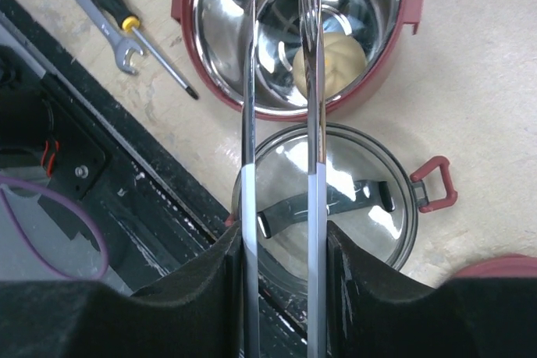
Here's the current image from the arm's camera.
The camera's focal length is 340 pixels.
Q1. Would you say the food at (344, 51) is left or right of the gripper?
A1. Looks like right.

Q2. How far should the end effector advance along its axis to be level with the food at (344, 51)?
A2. The food at (344, 51): 16.0 cm.

